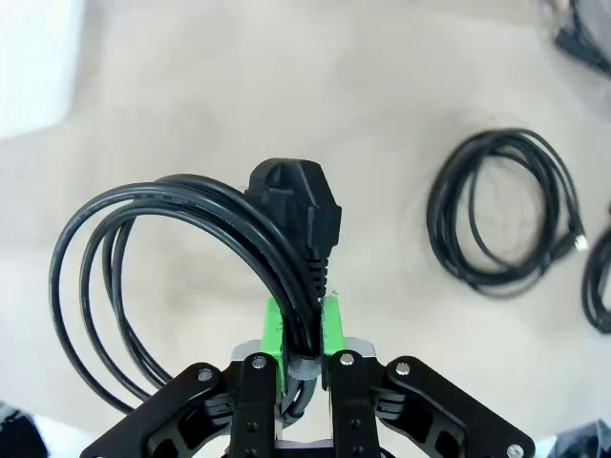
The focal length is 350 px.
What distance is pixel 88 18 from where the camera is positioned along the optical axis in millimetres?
223

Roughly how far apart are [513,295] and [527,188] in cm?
10.0

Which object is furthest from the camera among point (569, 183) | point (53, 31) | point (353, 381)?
point (569, 183)

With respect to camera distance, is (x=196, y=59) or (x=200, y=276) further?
(x=200, y=276)

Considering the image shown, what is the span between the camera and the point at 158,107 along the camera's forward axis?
244 millimetres

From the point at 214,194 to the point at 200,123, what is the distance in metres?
0.14

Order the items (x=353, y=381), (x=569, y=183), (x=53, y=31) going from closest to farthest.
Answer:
(x=353, y=381) < (x=53, y=31) < (x=569, y=183)

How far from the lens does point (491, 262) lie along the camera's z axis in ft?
0.90

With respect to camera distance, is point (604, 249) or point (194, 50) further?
point (604, 249)

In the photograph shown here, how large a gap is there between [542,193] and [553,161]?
0.03m

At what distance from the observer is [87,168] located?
0.25 metres

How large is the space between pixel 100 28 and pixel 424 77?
0.28 meters

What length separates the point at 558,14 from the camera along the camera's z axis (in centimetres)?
22.8

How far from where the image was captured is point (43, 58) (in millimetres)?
219

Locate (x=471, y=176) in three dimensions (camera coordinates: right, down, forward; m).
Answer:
(0.137, -0.048, 0.260)

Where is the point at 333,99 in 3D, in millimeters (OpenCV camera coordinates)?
(22, -102, 247)

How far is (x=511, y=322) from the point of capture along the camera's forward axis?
288 mm

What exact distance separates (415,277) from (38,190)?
350mm

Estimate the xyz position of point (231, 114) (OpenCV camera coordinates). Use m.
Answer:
(-0.055, -0.091, 0.247)

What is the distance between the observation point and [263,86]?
0.24m

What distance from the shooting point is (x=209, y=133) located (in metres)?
0.25

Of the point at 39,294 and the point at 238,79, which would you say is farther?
the point at 39,294
